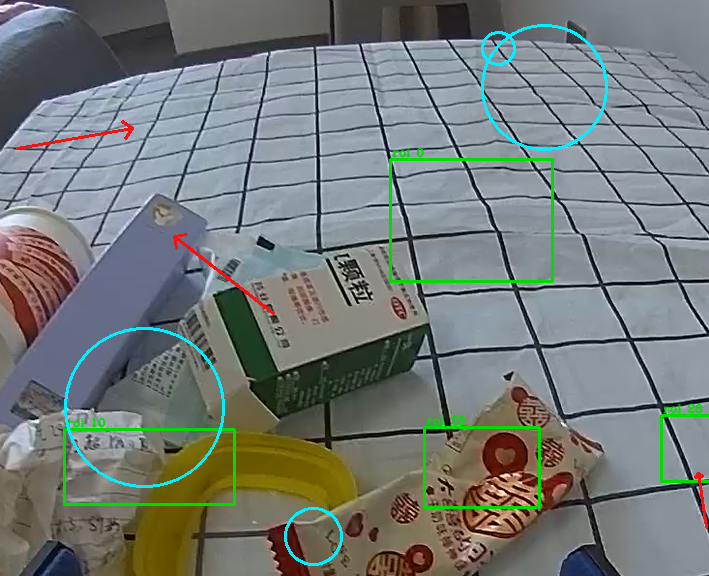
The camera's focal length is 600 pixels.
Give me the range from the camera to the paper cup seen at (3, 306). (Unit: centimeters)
It's 20.1 cm away.

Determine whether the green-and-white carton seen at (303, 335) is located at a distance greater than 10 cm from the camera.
yes

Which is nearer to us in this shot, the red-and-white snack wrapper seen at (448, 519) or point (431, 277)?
The red-and-white snack wrapper seen at (448, 519) is closest.

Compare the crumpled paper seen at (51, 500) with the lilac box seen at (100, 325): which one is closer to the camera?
The crumpled paper is closest.

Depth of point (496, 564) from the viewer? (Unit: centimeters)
It's about 17.7 cm away.

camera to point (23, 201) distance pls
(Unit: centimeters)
Its depth is about 39.3 cm.

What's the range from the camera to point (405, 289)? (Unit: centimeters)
I'd say 23.3 cm.

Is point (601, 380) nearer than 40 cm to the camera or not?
yes

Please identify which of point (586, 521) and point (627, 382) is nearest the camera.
The closer one is point (586, 521).

